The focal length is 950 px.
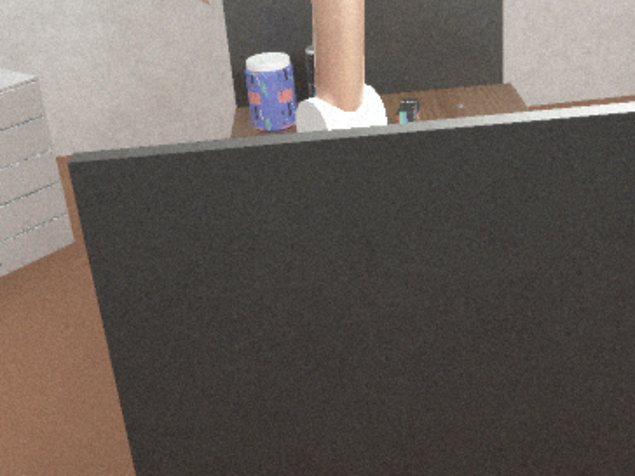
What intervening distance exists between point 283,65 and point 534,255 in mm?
1076

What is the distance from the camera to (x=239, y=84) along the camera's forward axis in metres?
2.038

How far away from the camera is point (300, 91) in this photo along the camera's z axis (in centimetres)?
204.8

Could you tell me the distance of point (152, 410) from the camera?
0.785 metres

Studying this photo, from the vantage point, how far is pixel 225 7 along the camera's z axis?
1965 mm

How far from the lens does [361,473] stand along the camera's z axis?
820 mm

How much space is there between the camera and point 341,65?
1.163 m

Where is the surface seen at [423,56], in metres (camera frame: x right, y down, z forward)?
(0.226, -0.388, 2.020)

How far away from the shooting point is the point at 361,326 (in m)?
0.754

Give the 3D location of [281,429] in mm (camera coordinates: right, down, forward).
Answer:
(-30, 161, 797)

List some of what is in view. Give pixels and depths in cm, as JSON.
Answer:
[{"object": "jar", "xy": [271, 91], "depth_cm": 173.3}]

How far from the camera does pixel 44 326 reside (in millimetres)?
2786
